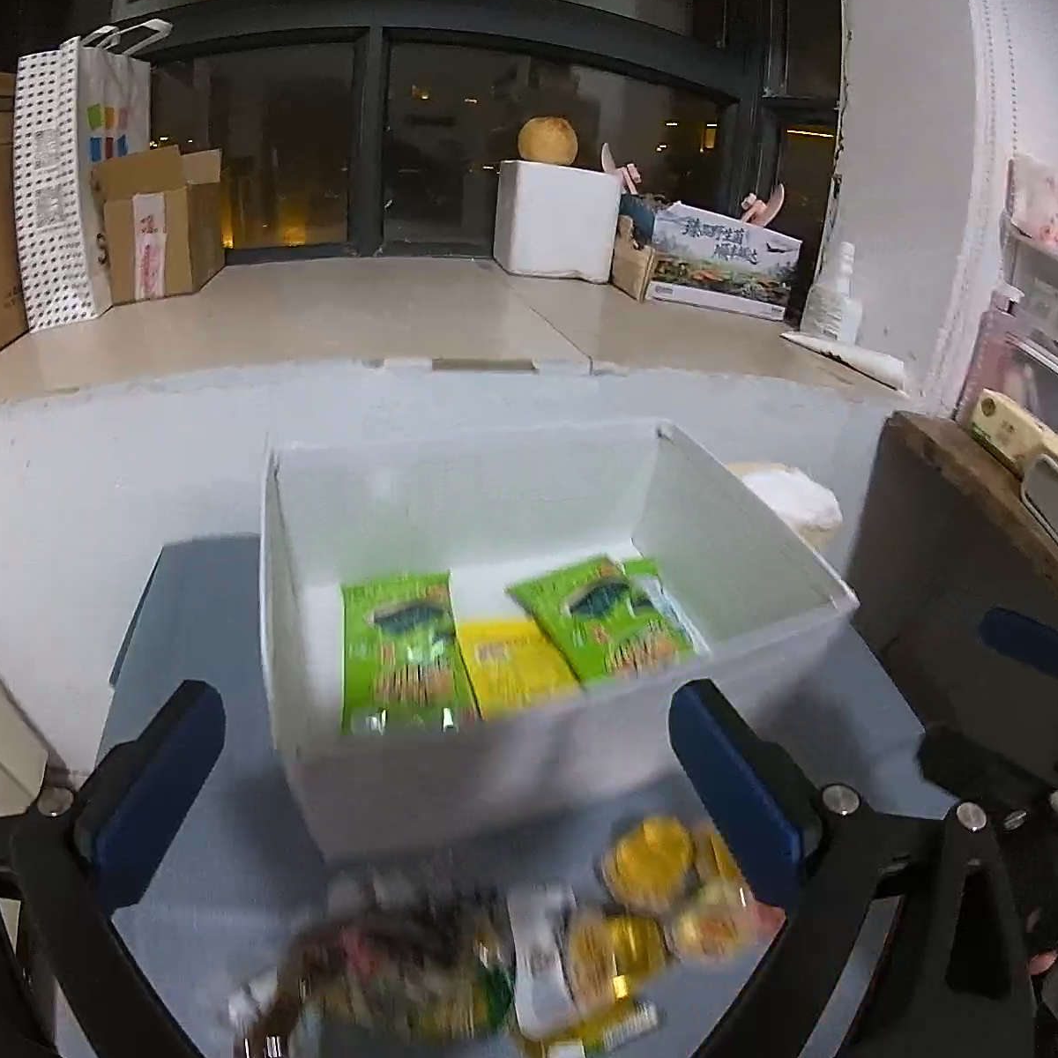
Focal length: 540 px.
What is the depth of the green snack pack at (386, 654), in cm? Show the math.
Actual size ≈ 7.0 cm
Endpoints: (344, 657), (458, 650)
Size in the image = sqrt((458 - 344)^2 + (657 - 650)^2) = 114 px
Distance = focal length * actual size / size in the image = 540 * 7.0 / 114 = 33.2 cm
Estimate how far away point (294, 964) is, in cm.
17.0
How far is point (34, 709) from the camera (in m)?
0.595
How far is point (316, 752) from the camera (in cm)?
16.1
